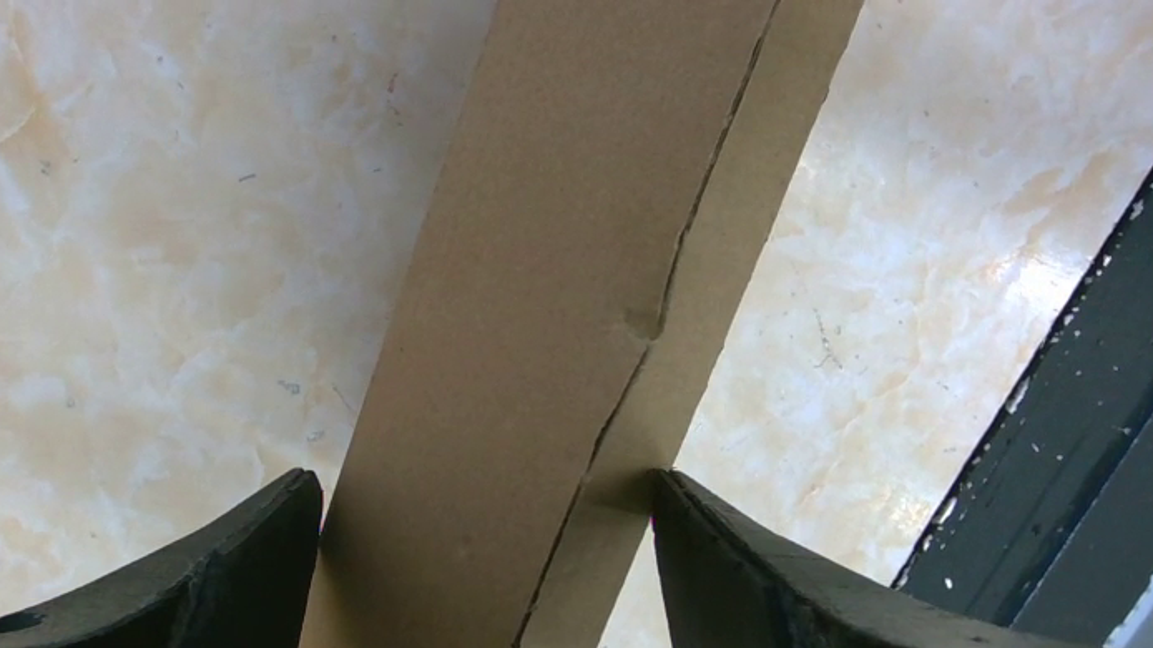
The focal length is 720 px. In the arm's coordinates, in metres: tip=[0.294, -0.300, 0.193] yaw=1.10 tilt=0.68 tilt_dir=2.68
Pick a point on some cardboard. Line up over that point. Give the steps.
Cardboard: pixel (642, 103)
Where the gripper would land: (485, 492)
Error right in the picture ≈ 0.024 m
Error up in the picture ≈ 0.070 m
Picture right, in the arm's axes = (cos(yaw), sin(yaw)) = (cos(1.10), sin(1.10)) = (0.454, 0.891)
Picture up, in the arm's axes = (-sin(yaw), cos(yaw)) = (-0.891, 0.454)
Move = error right * picture right + error up * picture up = 0.024 * (0.454, 0.891) + 0.070 * (-0.891, 0.454) = (-0.051, 0.053) m
New position = tip + move = (0.294, -0.300) + (-0.051, 0.053) = (0.243, -0.247) m
Distance to move = sqrt((-0.051)^2 + 0.053^2) = 0.074 m
Lined up before moving (within 0.02 m)? 0.074 >= 0.02, so no
